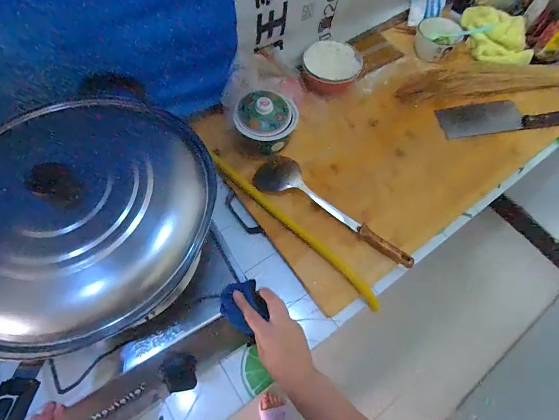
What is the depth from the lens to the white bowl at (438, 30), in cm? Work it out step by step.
Opposite edges: (414, 38), (462, 38)
Physical size across the line of sight ≈ 12.9 cm
Size in the image = 462 − 414 = 48 px
Focal length ≈ 310 px
Distance from the camera = focal length × physical size ÷ size in the image = 310 × 12.9 ÷ 48 = 83.3 cm
